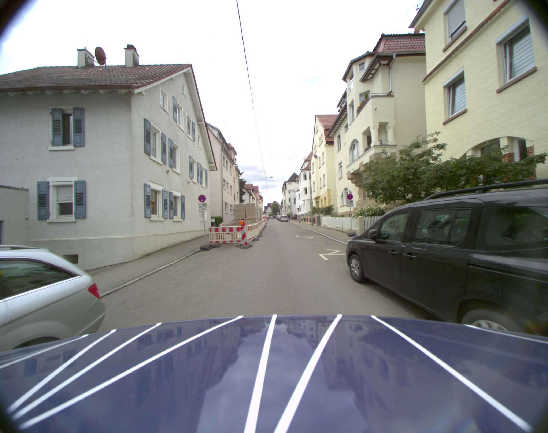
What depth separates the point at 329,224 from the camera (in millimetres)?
19889

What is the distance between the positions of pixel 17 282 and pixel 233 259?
6426 mm

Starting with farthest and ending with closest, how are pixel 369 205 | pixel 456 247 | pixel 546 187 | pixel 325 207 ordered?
pixel 325 207, pixel 369 205, pixel 546 187, pixel 456 247

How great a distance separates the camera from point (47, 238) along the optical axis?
7.70 m

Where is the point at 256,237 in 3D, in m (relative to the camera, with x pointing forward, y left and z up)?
(13.27, 1.25, -1.30)

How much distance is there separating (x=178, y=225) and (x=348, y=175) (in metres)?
15.9

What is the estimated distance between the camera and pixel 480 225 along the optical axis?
2.07 meters

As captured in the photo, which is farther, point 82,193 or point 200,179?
point 200,179

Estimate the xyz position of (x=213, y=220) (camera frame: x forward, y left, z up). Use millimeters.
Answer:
(19232, 6154, -166)

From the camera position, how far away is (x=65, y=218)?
25.9 ft

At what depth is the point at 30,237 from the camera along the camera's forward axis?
25.3ft

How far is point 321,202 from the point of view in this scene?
30.6 metres

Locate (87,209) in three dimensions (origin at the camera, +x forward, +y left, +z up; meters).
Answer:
(7.74, 7.56, 0.37)

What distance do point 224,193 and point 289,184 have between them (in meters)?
53.7

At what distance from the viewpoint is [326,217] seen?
74.0ft

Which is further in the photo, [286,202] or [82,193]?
[286,202]

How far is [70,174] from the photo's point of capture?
7739mm

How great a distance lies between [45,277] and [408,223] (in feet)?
15.1

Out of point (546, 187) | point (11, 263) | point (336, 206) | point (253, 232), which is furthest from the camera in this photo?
point (336, 206)

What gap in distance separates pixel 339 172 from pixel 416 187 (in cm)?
1570

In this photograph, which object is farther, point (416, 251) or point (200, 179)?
point (200, 179)

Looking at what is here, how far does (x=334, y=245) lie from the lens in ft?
34.7

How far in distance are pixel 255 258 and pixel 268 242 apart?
4.66 metres
